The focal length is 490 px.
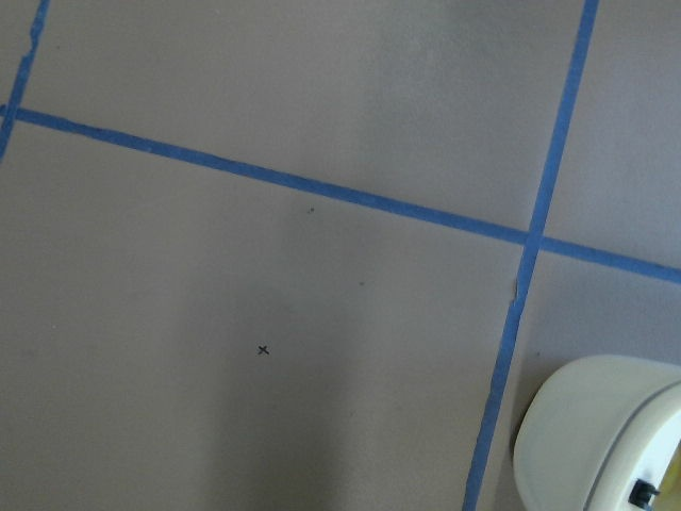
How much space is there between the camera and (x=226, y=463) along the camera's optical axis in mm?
350

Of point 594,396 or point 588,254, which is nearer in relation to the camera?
point 594,396

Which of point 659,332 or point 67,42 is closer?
point 659,332

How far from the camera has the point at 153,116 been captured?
0.367 metres

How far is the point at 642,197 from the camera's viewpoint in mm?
348

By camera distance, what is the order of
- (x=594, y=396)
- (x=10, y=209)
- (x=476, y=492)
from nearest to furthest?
1. (x=594, y=396)
2. (x=476, y=492)
3. (x=10, y=209)

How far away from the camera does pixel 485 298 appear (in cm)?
34.9

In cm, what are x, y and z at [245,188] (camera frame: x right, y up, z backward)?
(-7.1, 4.8, -36.1)

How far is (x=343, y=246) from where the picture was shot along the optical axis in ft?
1.165

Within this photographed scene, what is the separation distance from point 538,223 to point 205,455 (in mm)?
289

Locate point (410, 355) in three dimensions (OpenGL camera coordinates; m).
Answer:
(0.048, -0.072, -0.349)

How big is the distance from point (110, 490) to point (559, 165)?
1.302ft

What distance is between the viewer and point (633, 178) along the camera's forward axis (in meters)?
0.349

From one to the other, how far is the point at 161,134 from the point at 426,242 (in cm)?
21.1

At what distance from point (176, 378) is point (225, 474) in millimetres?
76

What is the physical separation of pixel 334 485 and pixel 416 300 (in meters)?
0.142

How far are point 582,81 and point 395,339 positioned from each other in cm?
23.0

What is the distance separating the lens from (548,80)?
35.5 centimetres

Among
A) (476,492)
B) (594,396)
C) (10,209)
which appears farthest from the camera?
(10,209)

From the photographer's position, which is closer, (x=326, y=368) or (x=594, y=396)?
(x=594, y=396)

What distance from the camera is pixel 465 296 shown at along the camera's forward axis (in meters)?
0.350

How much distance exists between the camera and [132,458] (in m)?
0.353

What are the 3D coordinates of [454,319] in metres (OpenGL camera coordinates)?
(0.080, -0.047, -0.349)
